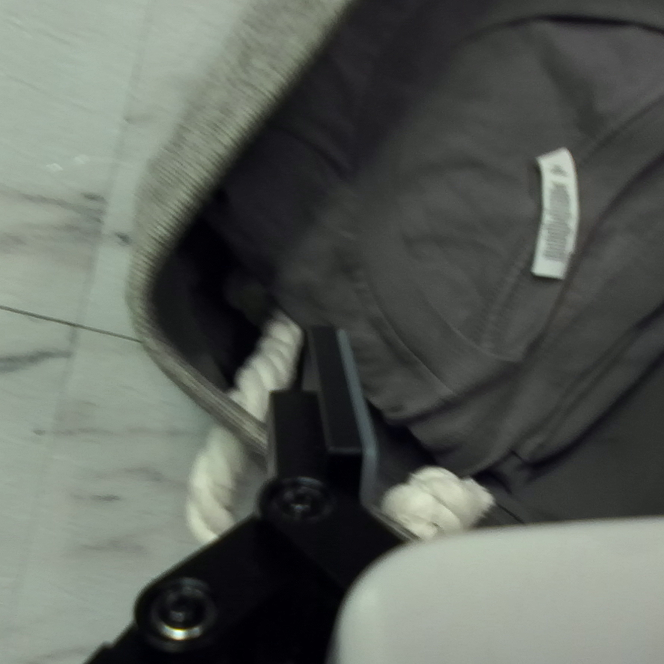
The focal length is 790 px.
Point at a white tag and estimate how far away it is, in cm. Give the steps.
Position in the image: (556, 163)
Endpoints: (553, 278), (560, 148)
Apparent size = √((560 - 553)² + (278 - 148)²) = 130 px
Actual size ≈ 5.6 cm
Distance from the camera = focal length · actual size / apparent size = 790 · 5.6 / 130 = 34.0 cm
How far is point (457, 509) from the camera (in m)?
0.322
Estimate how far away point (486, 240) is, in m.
0.318
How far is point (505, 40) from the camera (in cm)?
33.1
